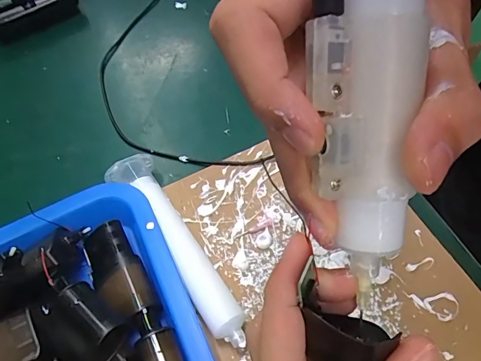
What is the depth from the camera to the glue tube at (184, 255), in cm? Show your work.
Edge pixels: (115, 162), (245, 347)
Real size parallel to the image plane: about 16.8 cm
Size in pixels = sqrt((245 - 115)^2 + (347 - 162)^2) = 226 px
Focal length: about 400 px
Distance from the camera = focal length * real size / size in pixels = 400 * 16.8 / 226 = 29.7 cm
